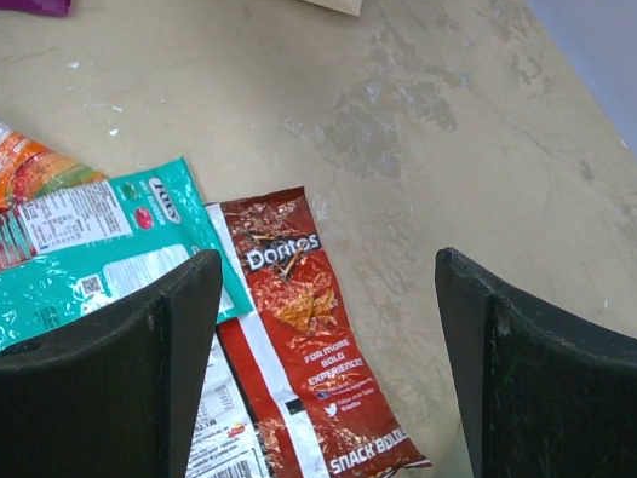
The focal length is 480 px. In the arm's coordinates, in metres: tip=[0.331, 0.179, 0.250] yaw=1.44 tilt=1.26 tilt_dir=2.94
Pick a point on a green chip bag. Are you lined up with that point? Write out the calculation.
Green chip bag: at (34, 266)
Going straight down, the gripper lands at: (263, 329)
Gap right in the picture ≈ -0.146 m
Gap up in the picture ≈ 0.029 m
Picture right, in the arm's axes = (cos(yaw), sin(yaw)) = (cos(1.44), sin(1.44)) = (0.130, 0.991)
Picture up, in the arm's axes = (-sin(yaw), cos(yaw)) = (-0.991, 0.130)
Move = gap right * picture right + gap up * picture up = -0.146 * (0.130, 0.991) + 0.029 * (-0.991, 0.130) = (-0.048, -0.141) m
Goal = tip + move = (0.331, 0.179) + (-0.048, -0.141) = (0.283, 0.038) m
Length of the move = sqrt((-0.048)^2 + (-0.141)^2) = 0.149 m
Lined up (within 0.02 m)? 0.149 >= 0.02, so no
